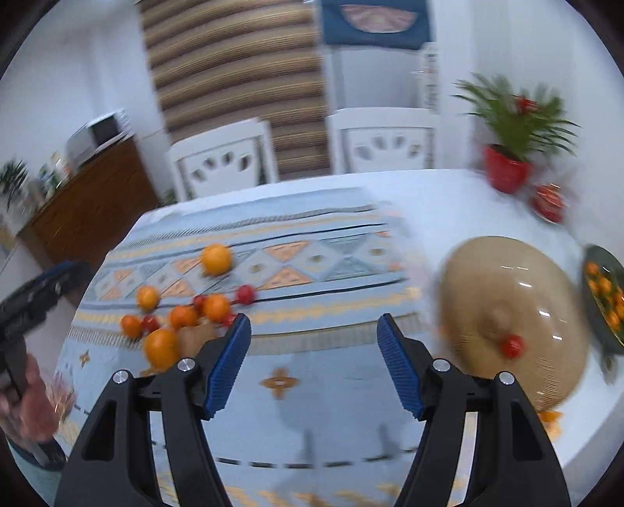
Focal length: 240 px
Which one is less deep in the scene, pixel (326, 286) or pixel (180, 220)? The nearer one is pixel (326, 286).
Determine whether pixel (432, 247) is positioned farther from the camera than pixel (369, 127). no
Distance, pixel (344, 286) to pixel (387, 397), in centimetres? roughly 17.1 cm
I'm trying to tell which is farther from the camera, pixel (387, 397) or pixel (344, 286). Probably pixel (344, 286).
